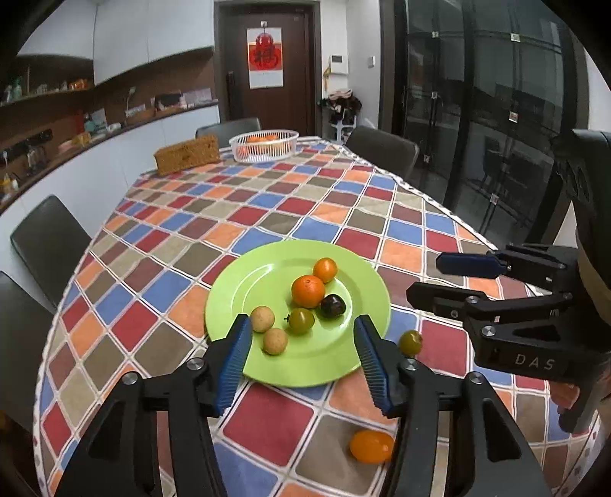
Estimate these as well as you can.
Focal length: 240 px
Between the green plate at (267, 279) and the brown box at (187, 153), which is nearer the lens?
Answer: The green plate
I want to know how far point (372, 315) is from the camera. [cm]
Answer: About 25.2 cm
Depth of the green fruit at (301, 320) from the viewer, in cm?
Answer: About 23.8 cm
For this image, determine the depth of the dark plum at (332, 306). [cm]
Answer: About 25.3 cm
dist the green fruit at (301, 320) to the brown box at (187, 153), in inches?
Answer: About 31.4 in
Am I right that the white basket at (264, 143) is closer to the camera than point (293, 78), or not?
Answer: Yep
